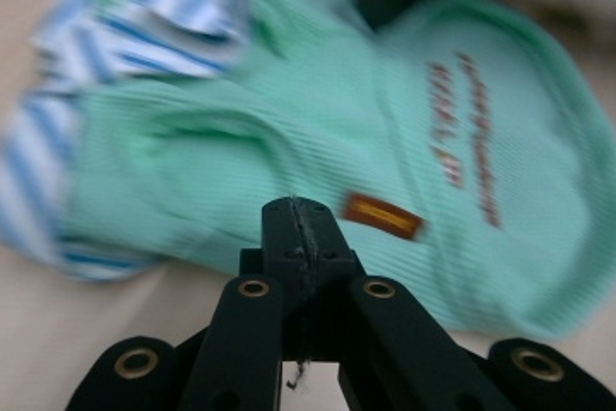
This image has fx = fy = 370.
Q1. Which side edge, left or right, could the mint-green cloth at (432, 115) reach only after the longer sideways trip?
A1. Left.

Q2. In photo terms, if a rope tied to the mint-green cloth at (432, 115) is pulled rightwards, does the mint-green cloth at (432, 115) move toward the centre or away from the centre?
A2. Away from the centre.

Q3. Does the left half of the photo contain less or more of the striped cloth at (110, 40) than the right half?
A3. More.

